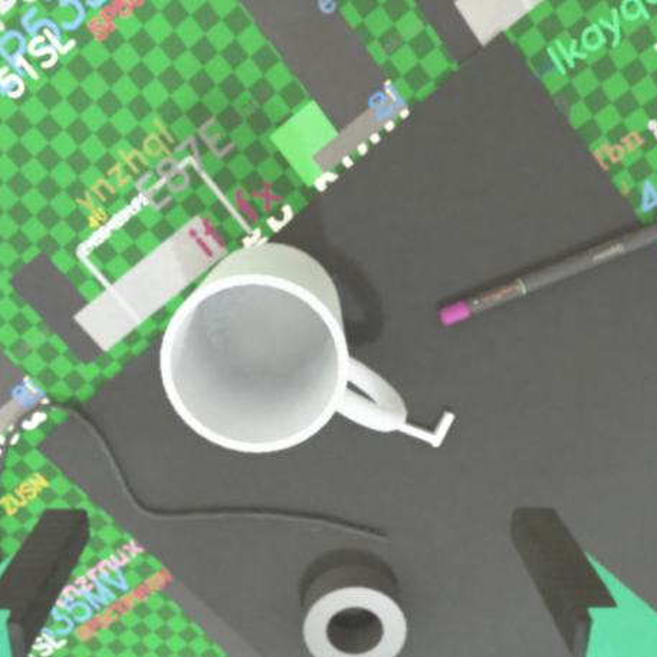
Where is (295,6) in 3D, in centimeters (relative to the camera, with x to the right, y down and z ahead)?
(-1.5, -14.4, 27.2)

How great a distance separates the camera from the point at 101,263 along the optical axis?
0.991 feet

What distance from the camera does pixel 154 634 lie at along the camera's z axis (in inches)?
14.35

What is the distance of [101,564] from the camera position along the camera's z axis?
1.149 ft

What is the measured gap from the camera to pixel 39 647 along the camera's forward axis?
366 mm

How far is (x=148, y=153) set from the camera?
28.8 centimetres

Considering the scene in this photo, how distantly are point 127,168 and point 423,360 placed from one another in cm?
17.4

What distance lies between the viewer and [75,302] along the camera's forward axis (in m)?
0.307

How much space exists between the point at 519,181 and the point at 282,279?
0.138 metres

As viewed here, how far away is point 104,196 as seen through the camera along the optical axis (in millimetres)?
293

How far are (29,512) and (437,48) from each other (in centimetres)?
32.2

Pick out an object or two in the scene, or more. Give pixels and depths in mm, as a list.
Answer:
- mug (268, 354): 310 mm
- hex key (426, 433): 324 mm
- pen (574, 265): 297 mm

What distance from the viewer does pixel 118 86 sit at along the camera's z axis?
0.917 feet

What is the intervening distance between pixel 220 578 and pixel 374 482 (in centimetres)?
10.6

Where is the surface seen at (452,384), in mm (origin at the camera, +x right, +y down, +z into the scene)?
(64, 29, 321)
